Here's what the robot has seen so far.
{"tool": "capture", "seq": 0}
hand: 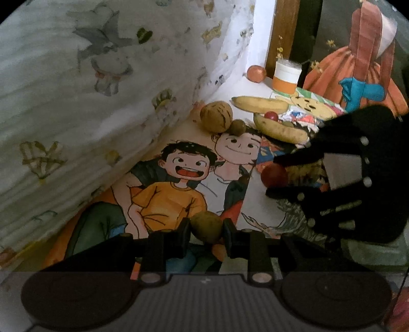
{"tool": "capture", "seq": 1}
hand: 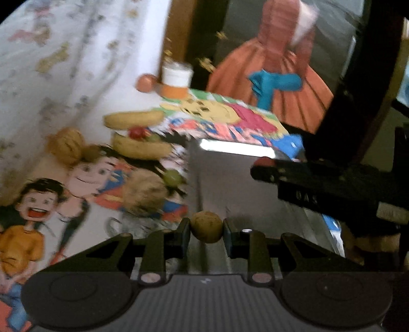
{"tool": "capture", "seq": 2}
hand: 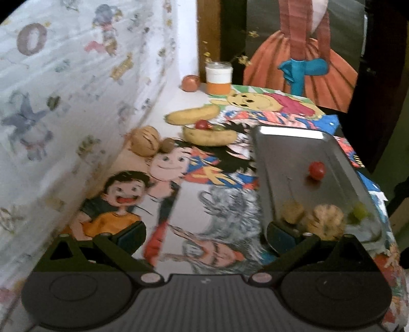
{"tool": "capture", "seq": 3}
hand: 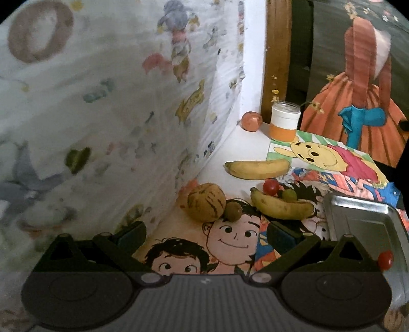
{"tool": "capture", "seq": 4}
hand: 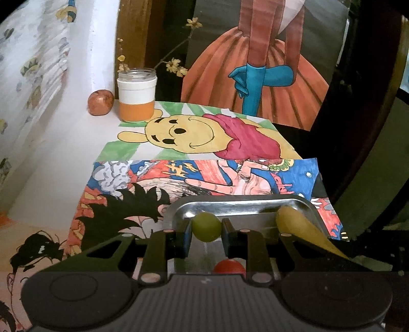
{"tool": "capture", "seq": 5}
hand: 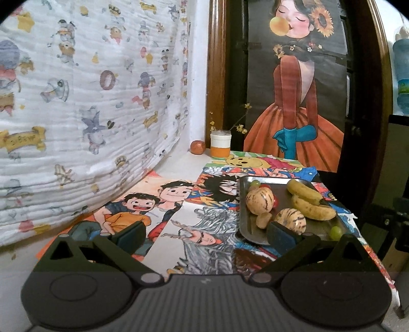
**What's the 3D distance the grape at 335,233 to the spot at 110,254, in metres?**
~0.324 m

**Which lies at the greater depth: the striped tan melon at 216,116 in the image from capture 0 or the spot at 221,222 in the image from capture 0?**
the striped tan melon at 216,116 in the image from capture 0

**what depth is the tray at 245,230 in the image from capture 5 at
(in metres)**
~0.286 m

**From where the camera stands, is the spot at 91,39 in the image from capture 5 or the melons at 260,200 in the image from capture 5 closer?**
the spot at 91,39 in the image from capture 5

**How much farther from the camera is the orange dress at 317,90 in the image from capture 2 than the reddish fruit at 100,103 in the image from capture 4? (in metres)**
0.403 m

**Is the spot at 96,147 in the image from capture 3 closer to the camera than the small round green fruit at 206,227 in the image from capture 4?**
yep

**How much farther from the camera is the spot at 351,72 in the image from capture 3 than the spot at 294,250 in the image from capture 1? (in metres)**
0.445 m

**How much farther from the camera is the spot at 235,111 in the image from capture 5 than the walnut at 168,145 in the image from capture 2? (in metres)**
0.664 m

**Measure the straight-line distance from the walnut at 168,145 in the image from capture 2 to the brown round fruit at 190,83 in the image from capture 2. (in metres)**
~0.363 m

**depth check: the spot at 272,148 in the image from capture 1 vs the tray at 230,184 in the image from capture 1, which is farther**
the spot at 272,148 in the image from capture 1

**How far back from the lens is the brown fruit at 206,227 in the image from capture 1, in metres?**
~0.139 m

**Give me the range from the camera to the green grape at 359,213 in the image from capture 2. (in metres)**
~0.212 m

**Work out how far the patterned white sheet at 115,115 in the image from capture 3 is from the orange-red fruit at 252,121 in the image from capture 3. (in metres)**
~0.489 m

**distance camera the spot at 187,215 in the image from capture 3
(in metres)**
~0.276 m

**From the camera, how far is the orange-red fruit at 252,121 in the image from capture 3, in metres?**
~0.538 m

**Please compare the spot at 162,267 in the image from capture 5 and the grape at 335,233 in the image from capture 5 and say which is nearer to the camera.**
the spot at 162,267 in the image from capture 5

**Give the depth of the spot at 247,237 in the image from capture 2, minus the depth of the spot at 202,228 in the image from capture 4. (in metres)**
0.073 m

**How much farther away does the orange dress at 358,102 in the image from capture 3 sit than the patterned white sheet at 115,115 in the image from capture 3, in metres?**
~0.463 m

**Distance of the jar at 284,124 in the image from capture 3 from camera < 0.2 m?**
nope

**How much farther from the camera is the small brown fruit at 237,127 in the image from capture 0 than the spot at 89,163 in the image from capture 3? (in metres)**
0.203 m

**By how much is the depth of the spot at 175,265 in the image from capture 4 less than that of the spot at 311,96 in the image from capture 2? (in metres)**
0.626 m

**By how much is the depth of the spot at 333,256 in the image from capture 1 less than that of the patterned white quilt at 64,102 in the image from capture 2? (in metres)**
0.088 m

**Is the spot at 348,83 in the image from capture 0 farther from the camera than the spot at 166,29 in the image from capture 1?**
yep

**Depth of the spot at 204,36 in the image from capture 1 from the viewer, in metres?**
~0.640 m

